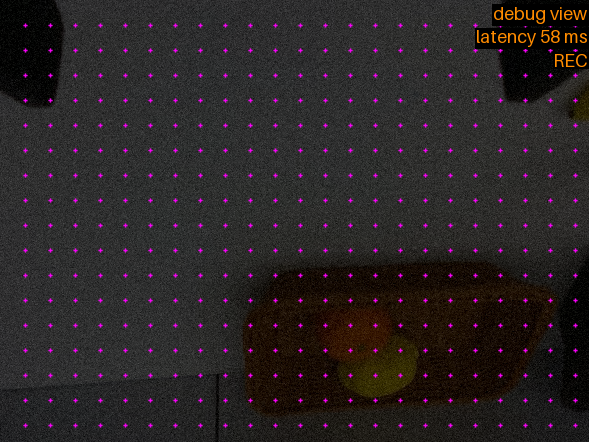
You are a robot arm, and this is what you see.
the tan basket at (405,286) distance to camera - 21.0in
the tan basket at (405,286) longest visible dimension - 11.8in
